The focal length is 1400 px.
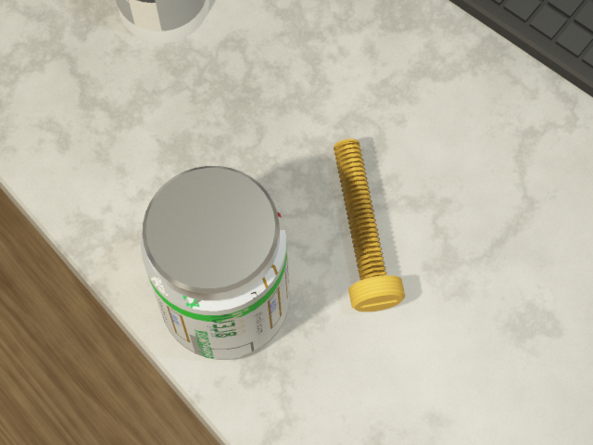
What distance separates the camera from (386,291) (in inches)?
29.95

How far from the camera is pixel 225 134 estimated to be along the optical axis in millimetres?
829

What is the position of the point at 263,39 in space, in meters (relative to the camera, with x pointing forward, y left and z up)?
(0.852, 0.020, 0.111)

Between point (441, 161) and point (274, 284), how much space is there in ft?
0.542

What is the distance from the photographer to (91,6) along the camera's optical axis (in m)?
0.862

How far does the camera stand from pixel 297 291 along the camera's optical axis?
2.601 ft

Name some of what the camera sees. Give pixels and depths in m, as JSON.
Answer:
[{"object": "jar", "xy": [217, 261], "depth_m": 0.678}]

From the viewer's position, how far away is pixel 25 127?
83.3 cm

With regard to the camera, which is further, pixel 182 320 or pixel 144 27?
pixel 144 27

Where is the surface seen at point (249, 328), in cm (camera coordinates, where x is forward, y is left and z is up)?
(73.1, 2.4, -5.5)

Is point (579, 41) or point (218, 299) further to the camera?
point (579, 41)

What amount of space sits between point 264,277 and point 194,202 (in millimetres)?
51

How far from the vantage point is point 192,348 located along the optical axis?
0.766m

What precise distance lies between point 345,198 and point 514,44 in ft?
0.487

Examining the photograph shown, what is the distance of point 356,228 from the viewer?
0.785m

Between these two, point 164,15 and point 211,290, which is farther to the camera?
point 164,15

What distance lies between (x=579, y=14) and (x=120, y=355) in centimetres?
97.4

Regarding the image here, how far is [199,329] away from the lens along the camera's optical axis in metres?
0.723
